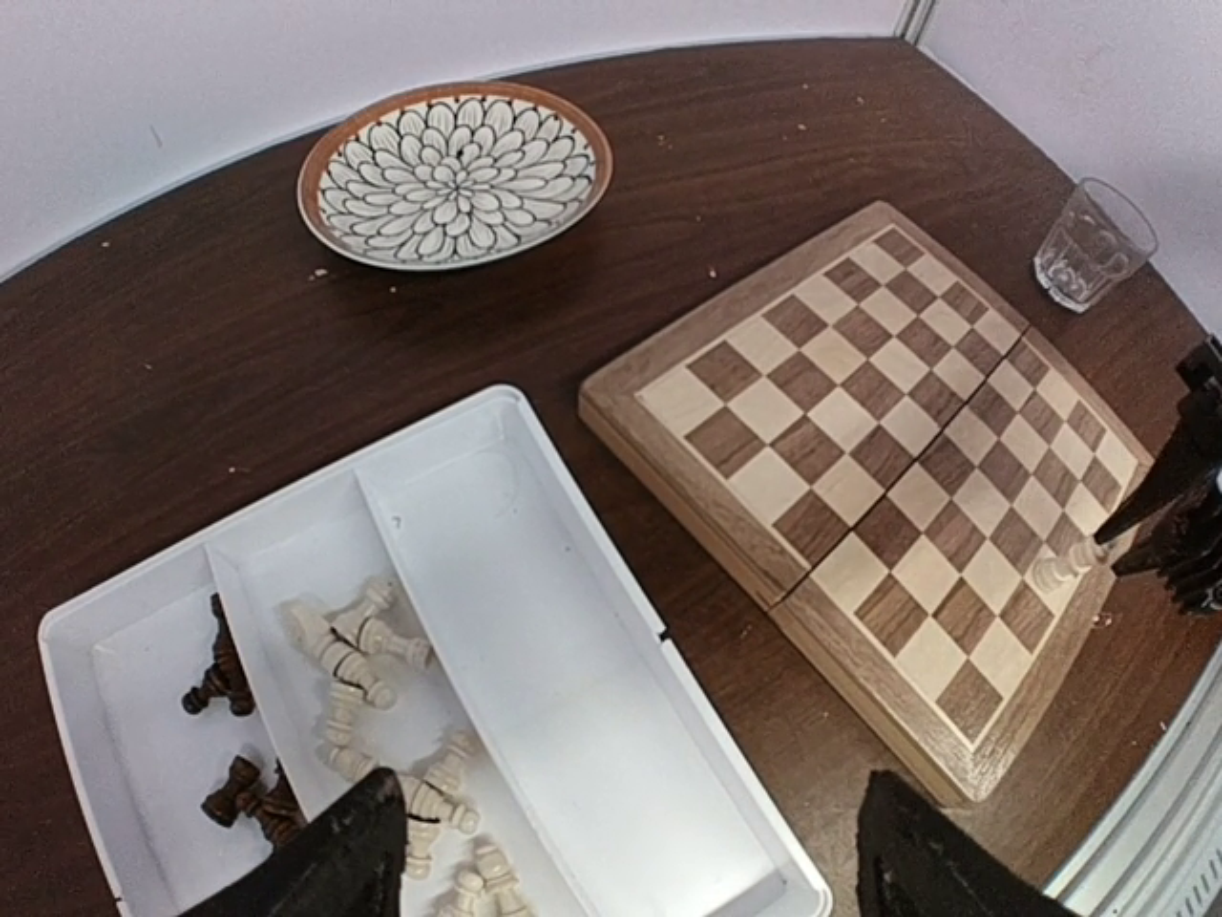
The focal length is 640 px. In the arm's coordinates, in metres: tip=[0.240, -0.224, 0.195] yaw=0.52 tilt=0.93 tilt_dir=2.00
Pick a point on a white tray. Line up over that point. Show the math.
White tray: pixel (621, 801)
Where the gripper would land: (582, 801)
Offset right in the image: about 0.016 m
Offset up in the image: about 0.000 m
Image right, in the arm's axes = (cos(yaw), sin(yaw)) = (cos(0.52), sin(0.52)) = (0.868, 0.497)
Image up, in the arm's axes = (-sin(yaw), cos(yaw)) = (-0.497, 0.868)
Move = offset right * image right + offset up * image up = 0.016 * (0.868, 0.497) + 0.000 * (-0.497, 0.868) = (0.014, 0.008) m
New position = tip + move = (0.240, -0.224) + (0.014, 0.008) = (0.254, -0.216) m
Distance to move = sqrt(0.014^2 + 0.008^2) = 0.016 m
Lined up before moving (within 0.02 m)? 0.016 < 0.02, so yes
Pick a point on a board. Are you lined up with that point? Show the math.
Board: pixel (860, 428)
Where the gripper would land: (582, 801)
Offset right in the image: about 0.138 m
Offset up in the image: about 0.179 m
Image right, in the arm's axes = (cos(yaw), sin(yaw)) = (cos(0.52), sin(0.52)) = (0.868, 0.497)
Image up, in the arm's axes = (-sin(yaw), cos(yaw)) = (-0.497, 0.868)
Move = offset right * image right + offset up * image up = 0.138 * (0.868, 0.497) + 0.179 * (-0.497, 0.868) = (0.031, 0.224) m
New position = tip + move = (0.240, -0.224) + (0.031, 0.224) = (0.271, 0.000) m
Distance to move = sqrt(0.031^2 + 0.224^2) = 0.226 m
Lined up (within 0.02 m)? 0.226 >= 0.02, so no
